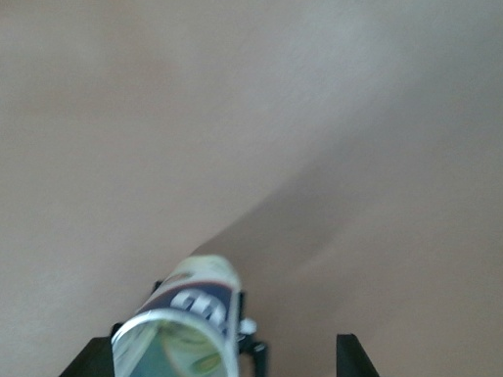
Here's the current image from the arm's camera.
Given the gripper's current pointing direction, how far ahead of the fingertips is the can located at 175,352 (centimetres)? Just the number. 8
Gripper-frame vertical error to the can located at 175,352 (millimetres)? down 48
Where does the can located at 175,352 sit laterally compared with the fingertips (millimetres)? left 38
